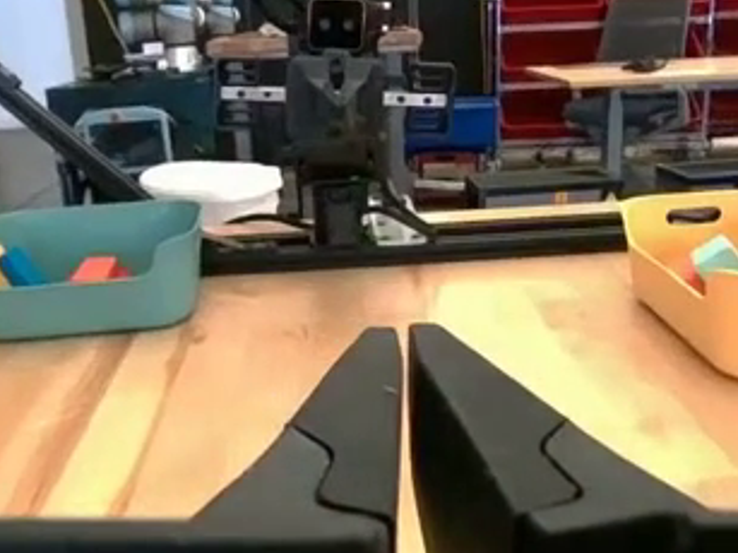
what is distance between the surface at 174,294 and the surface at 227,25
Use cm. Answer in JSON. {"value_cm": 260.5}
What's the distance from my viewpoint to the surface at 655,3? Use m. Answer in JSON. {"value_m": 3.499}
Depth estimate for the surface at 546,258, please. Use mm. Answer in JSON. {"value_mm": 773}
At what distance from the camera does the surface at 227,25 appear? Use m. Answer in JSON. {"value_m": 3.004}
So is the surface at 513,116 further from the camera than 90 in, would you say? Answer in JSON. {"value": true}
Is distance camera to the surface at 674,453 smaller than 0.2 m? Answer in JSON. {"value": false}
